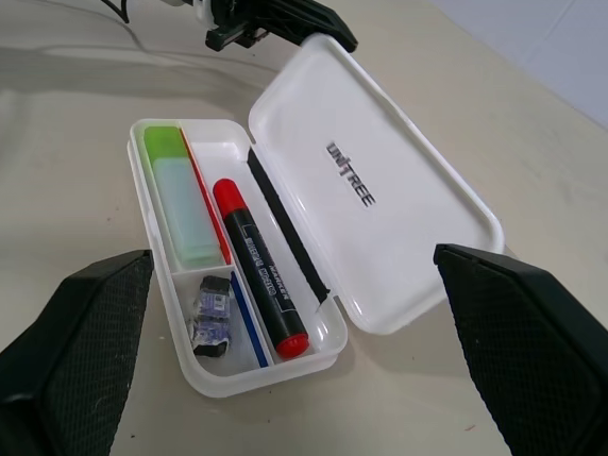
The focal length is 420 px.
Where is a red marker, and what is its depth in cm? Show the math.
Location: (287, 333)
Edge pixels: (245, 274), (272, 261)
Span in the image = √((272 - 245)² + (274 - 261)²) = 30 px
Physical span ≈ 1.7 cm
Distance = focal length · physical span / span in the image = 420 · 1.7 / 30 = 23.8 cm
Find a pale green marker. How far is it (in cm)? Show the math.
Location: (190, 228)
Edge pixels: (162, 202), (201, 191)
Span in the image = √((201 - 162)² + (202 - 191)²) = 41 px
Physical span ≈ 2.6 cm
Distance = focal length · physical span / span in the image = 420 · 2.6 / 41 = 26.6 cm
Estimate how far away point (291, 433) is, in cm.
19.1
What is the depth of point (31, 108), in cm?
30.6
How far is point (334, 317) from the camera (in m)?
0.233
